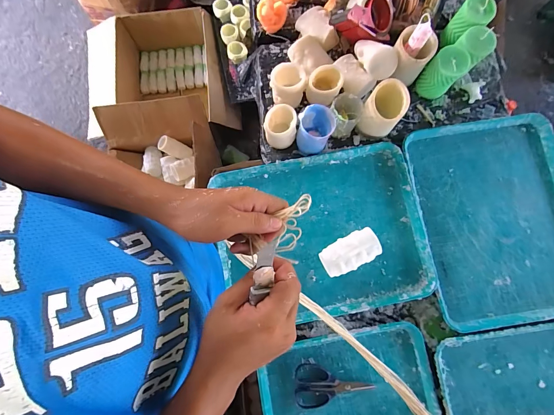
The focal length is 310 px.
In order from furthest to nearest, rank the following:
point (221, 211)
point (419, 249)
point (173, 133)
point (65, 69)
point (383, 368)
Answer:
1. point (65, 69)
2. point (173, 133)
3. point (419, 249)
4. point (383, 368)
5. point (221, 211)

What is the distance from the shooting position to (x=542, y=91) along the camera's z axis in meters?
1.528

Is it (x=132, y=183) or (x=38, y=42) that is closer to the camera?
(x=132, y=183)

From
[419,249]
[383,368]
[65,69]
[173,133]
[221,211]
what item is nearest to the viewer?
[221,211]

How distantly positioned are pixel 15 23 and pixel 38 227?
1.823 meters

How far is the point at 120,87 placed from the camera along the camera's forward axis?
1.480m

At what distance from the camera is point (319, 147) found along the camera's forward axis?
0.670 meters

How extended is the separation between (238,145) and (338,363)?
1.027 meters

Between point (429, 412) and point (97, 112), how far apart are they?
4.145ft

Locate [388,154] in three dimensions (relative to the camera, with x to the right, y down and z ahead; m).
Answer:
(0.255, -0.121, 0.700)

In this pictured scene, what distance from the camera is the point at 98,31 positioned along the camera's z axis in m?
1.307

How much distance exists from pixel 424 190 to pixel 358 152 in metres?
0.172

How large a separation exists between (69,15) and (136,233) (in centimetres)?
168.4

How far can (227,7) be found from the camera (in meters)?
1.228

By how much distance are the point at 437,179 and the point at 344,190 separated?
0.212 meters

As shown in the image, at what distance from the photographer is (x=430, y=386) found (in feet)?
2.022

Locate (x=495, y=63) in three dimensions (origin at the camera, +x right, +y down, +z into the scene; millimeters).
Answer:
(532, -352, 746)

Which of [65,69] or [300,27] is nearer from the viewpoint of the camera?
[300,27]

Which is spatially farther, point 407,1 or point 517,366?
point 407,1

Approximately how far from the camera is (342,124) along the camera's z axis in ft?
2.106

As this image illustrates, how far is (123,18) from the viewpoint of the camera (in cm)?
125.8

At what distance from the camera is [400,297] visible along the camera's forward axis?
63.8 cm

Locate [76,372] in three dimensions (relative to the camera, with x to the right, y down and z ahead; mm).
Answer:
(-159, 132, 244)
